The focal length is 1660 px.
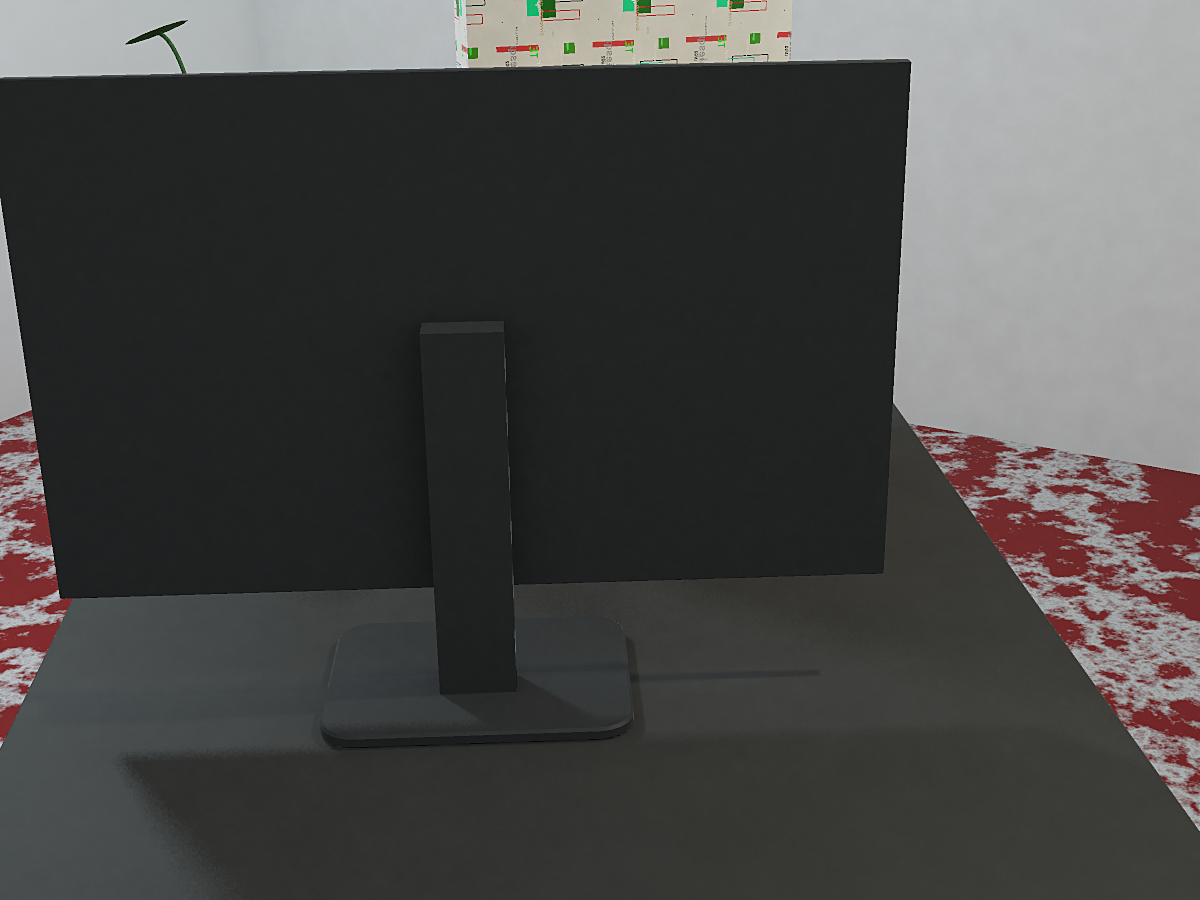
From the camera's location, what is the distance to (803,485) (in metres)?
1.167

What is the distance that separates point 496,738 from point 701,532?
0.669ft

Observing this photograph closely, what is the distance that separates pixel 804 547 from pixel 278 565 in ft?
1.228

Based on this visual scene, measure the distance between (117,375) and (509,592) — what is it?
0.305 meters

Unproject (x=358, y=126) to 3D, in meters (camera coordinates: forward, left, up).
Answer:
(1.062, 0.155, 0.207)

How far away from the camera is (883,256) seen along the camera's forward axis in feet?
3.635

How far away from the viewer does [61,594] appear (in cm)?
117.4

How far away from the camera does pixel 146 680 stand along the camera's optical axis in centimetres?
123.1

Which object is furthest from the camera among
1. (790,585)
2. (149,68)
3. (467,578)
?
(149,68)

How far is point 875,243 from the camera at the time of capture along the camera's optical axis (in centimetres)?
110.4

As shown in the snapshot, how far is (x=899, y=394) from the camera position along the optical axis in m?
4.279

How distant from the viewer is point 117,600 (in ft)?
4.445

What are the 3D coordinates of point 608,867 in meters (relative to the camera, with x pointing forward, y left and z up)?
(1.008, -0.005, -0.254)

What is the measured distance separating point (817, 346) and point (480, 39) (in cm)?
45.9

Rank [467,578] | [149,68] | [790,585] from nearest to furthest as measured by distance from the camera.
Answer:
[467,578] < [790,585] < [149,68]

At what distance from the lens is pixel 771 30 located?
1.463 m

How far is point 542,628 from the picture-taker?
4.192ft

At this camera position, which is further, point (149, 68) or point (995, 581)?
point (149, 68)

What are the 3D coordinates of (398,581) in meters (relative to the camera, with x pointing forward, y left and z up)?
(1.181, 0.144, -0.094)

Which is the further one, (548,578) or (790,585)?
(790,585)

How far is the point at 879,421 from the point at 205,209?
477 millimetres

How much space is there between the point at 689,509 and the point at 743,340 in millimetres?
129
